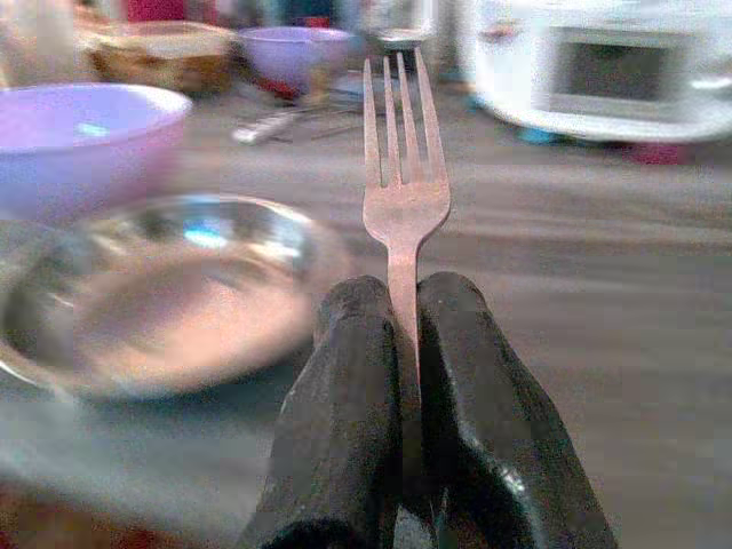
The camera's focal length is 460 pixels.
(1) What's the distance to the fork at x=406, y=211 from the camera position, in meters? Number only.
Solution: 0.113
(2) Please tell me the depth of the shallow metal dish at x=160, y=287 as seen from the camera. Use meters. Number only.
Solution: 0.234
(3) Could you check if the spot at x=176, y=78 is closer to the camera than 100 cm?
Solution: Yes
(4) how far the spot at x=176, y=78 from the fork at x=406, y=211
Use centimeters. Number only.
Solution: 53.5
